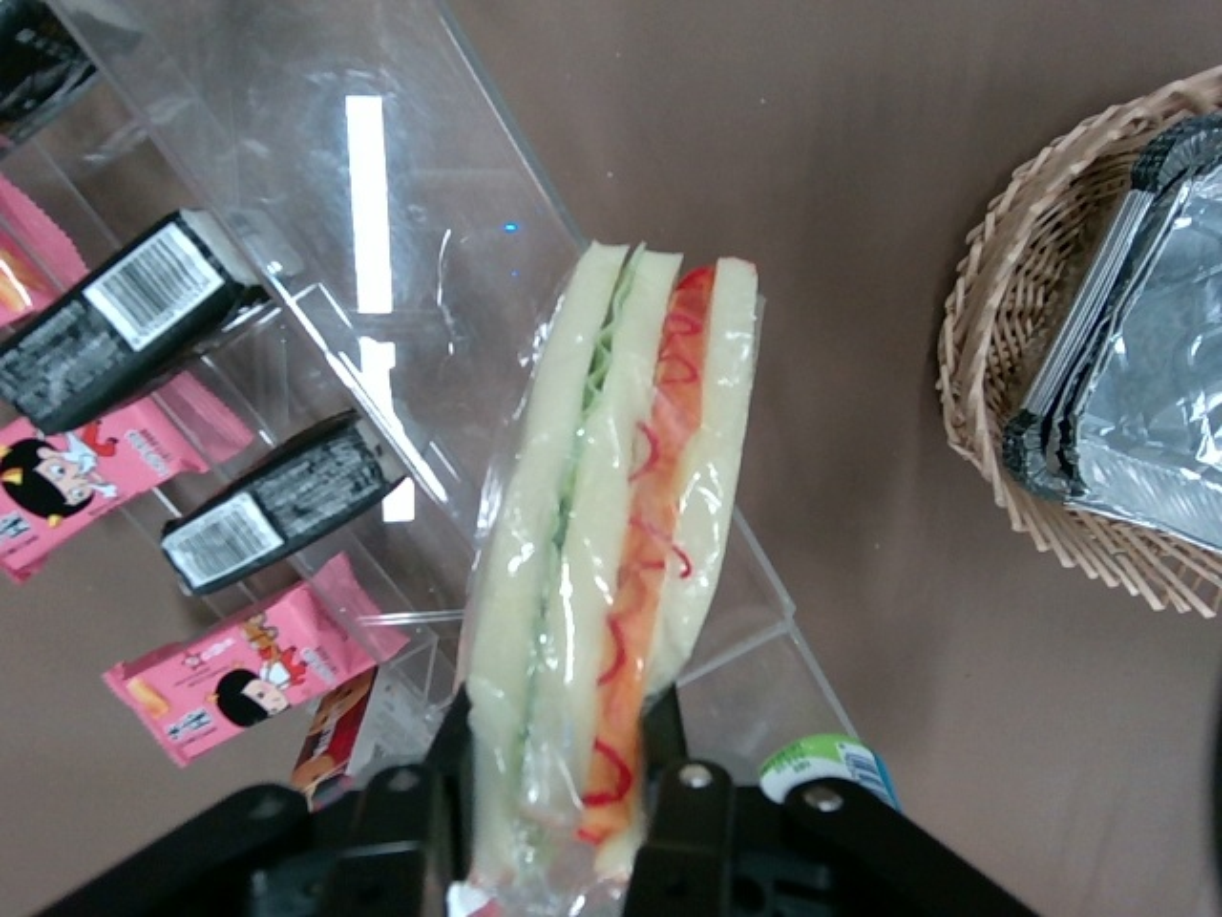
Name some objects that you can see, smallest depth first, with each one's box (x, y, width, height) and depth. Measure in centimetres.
clear plastic container: [0, 0, 852, 779]; 19.7 cm
black snack package: [0, 210, 262, 224]; 19.9 cm
black snack package: [160, 411, 243, 183]; 21.9 cm
pink snack packet: [0, 176, 86, 151]; 26.9 cm
pink snack packet: [0, 374, 254, 209]; 28.9 cm
pink snack packet: [103, 554, 273, 212]; 32.3 cm
silver foil packet: [1060, 160, 162, 388]; 33.7 cm
wicker basket: [938, 67, 284, 550]; 35.3 cm

